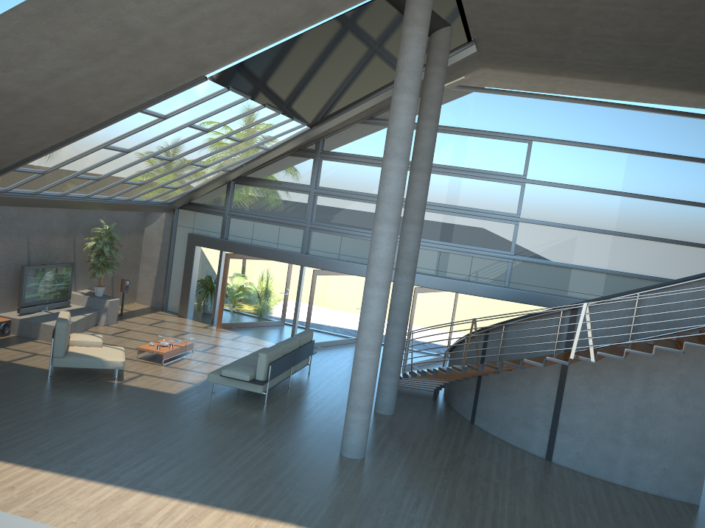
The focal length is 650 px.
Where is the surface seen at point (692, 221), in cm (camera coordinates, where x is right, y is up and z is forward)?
(760, 96, 1461)

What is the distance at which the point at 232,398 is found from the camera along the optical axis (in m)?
11.5

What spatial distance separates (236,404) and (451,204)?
23.1ft

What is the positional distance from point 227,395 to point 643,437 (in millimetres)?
6842

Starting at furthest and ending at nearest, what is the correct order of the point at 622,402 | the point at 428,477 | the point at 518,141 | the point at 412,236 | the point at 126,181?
1. the point at 518,141
2. the point at 126,181
3. the point at 412,236
4. the point at 622,402
5. the point at 428,477

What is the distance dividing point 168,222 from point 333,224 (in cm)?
504

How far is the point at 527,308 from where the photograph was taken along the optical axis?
30.4m

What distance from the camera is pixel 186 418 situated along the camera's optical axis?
10.2 meters

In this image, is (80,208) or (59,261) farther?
(59,261)

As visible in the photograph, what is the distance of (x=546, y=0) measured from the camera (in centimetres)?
984

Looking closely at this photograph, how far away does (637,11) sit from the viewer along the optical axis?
32.0 ft

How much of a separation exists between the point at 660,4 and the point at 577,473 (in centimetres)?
713

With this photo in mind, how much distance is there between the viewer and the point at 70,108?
930 cm

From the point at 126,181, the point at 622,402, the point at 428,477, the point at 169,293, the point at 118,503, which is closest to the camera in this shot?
the point at 118,503

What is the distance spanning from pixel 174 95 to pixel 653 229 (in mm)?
10758

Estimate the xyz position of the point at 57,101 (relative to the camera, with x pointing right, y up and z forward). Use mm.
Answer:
(-4031, 2222, 8913)

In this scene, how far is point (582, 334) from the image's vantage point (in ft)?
33.9

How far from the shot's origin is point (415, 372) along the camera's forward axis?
1163 centimetres

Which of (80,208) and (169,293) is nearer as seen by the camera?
(80,208)

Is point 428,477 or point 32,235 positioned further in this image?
point 32,235

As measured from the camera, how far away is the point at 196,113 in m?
11.2

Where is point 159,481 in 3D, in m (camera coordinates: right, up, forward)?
(-2.36, -2.66, 8.00)

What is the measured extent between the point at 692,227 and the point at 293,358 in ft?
30.8
